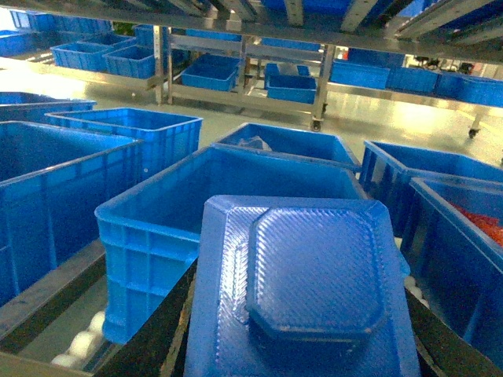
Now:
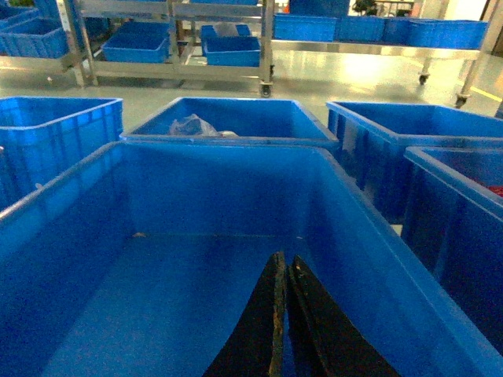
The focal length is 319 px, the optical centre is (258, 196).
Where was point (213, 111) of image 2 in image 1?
[271, 136]
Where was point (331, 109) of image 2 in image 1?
[366, 147]
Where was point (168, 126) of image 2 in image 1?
[236, 142]
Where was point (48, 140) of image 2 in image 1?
[158, 141]
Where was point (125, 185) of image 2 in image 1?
[209, 176]
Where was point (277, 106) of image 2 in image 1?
[323, 139]
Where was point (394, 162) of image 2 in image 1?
[404, 189]
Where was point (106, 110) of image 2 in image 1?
[192, 125]
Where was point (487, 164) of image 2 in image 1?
[474, 198]
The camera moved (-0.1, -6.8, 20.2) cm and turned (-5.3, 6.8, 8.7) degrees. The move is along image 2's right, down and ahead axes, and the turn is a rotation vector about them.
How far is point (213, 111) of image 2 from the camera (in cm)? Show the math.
Same point in image 1: (271, 136)
Lens distortion: small
With the camera's turn undone = (271, 136) rotated by (5.3, -6.8, -8.7) degrees = (221, 106)
Parallax in x = 221 − 213 = 8 px, too small to triangulate
Depth ≈ 90.7 cm
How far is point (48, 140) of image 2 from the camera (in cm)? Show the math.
Same point in image 1: (158, 141)
Lens distortion: small
With the camera's turn undone = (158, 141) rotated by (5.3, -6.8, -8.7) degrees = (102, 127)
Parallax in x = 102 − 48 = 54 px
Pixels from centre = 102 − 258 = -156 px
Depth = (focal length × move right − pixels from centre × move ahead) / parallax = (319 × (-0.1) − (-156) × 20.2) / 54 = (-31.9 − (-3151.2)) / 54 = 3119.3 / 54 = 57.8 cm
